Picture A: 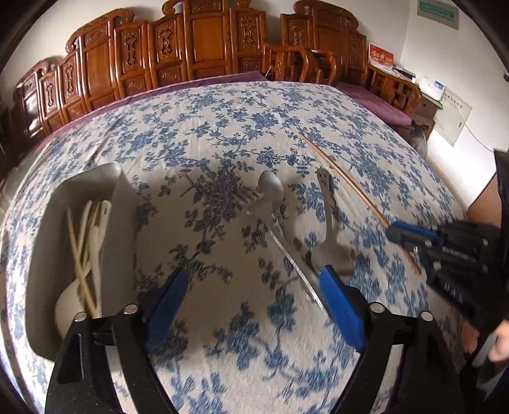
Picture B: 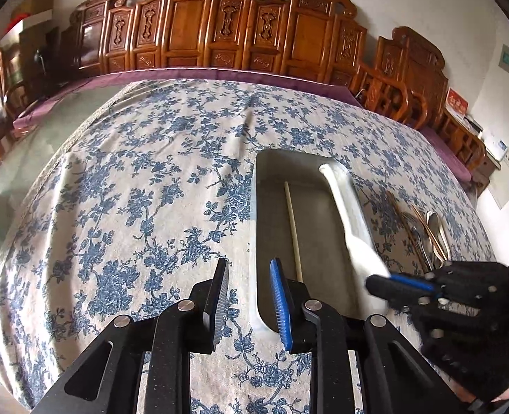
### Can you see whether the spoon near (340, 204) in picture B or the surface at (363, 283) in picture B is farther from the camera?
My answer is the spoon near (340, 204) in picture B.

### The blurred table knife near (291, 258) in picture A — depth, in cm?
Close to 17.7 cm.

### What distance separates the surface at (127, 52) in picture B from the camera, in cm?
Around 90.5 cm.

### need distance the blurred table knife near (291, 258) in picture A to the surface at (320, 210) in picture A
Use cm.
Roughly 6.9 cm.

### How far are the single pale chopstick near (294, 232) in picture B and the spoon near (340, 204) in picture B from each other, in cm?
Just about 6.6 cm.

